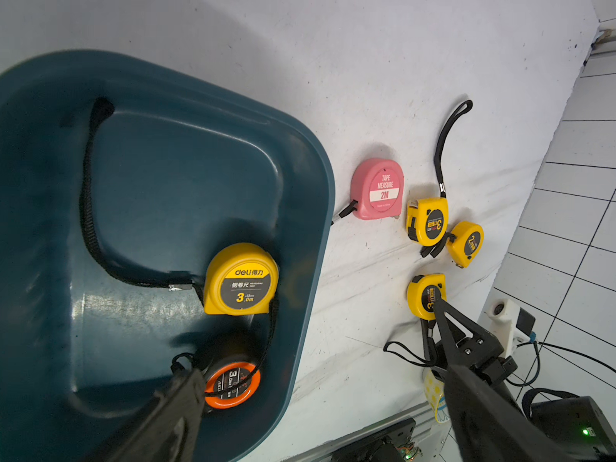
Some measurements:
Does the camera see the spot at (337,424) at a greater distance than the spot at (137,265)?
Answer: Yes.
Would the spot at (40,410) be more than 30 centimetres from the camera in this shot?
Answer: No.
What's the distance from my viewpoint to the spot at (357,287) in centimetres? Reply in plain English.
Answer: Looks like 31.9 centimetres.
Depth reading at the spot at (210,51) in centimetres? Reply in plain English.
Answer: About 17.1 centimetres from the camera.
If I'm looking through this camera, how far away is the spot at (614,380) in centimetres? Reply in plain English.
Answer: Approximately 43.9 centimetres.
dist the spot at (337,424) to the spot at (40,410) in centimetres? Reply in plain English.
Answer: It's about 35.2 centimetres.
